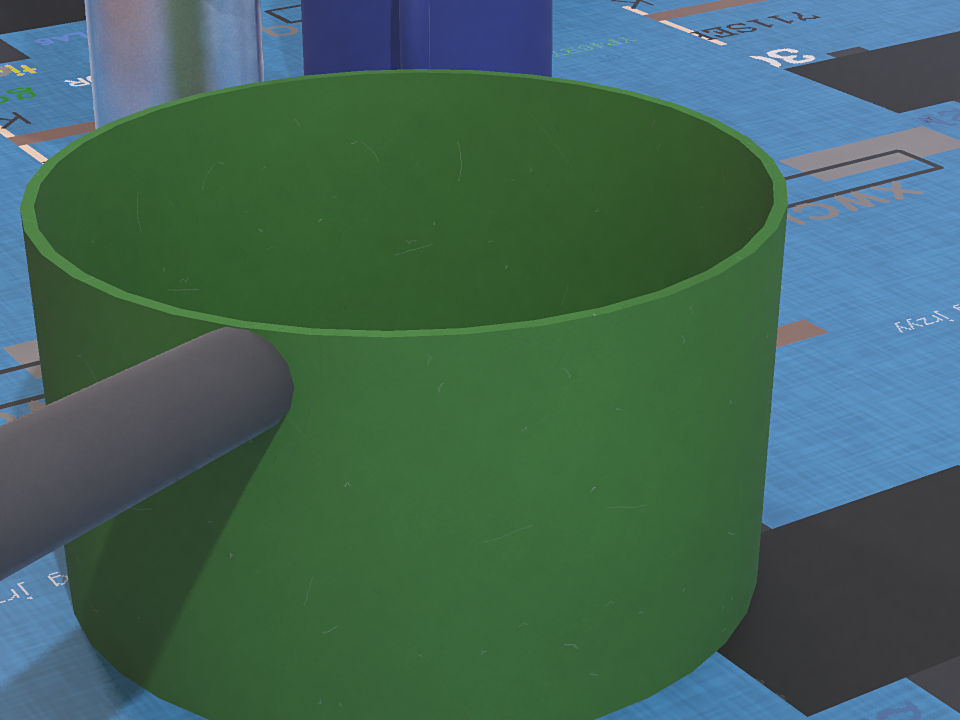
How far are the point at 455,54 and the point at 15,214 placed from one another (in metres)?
0.160

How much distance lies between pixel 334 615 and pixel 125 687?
0.063m

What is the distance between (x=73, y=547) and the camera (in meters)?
0.494

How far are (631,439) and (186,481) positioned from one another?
3.54 inches

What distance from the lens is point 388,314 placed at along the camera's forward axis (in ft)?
1.954

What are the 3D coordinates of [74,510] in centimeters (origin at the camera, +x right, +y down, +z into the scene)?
(-6.4, 2.4, 35.1)

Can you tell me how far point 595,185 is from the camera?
56.7 centimetres

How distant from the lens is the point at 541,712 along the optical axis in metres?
0.462

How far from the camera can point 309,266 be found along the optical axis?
0.585 m

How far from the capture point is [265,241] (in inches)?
22.72

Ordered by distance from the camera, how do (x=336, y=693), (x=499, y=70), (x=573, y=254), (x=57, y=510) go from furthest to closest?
(x=499, y=70)
(x=573, y=254)
(x=336, y=693)
(x=57, y=510)

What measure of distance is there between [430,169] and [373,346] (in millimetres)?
168

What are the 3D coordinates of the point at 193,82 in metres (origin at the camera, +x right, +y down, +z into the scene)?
(-0.084, -0.082, 0.651)

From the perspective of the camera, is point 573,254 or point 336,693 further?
point 573,254

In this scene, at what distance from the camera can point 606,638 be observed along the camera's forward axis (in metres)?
0.462

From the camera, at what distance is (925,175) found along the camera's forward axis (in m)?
0.773

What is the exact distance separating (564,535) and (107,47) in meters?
0.274

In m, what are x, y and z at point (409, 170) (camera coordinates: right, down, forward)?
(-0.018, -0.050, 0.580)

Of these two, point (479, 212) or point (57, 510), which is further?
point (479, 212)

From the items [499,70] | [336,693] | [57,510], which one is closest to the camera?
[57,510]

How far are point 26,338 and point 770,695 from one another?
0.275 metres

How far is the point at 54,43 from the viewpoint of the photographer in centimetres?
92.8

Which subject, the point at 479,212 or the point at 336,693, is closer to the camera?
the point at 336,693
